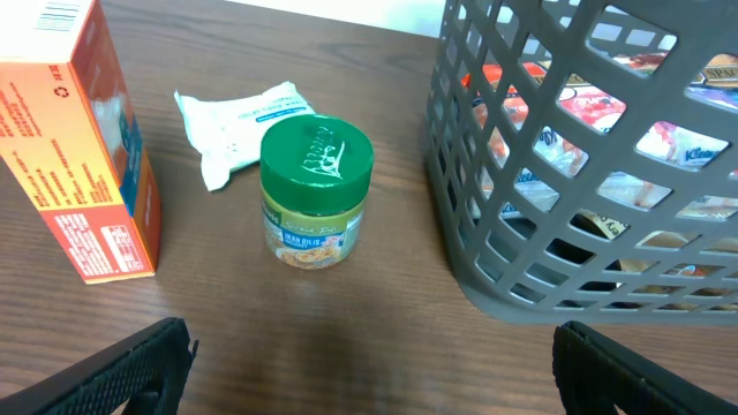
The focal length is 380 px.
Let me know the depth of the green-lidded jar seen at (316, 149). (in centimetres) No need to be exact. 22 centimetres
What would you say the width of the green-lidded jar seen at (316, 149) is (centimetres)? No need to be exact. 6 centimetres
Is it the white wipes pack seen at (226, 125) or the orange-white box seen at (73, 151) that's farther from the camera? the white wipes pack
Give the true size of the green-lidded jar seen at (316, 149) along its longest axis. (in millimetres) 99 millimetres
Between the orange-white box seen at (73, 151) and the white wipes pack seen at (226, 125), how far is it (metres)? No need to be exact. 0.14 metres
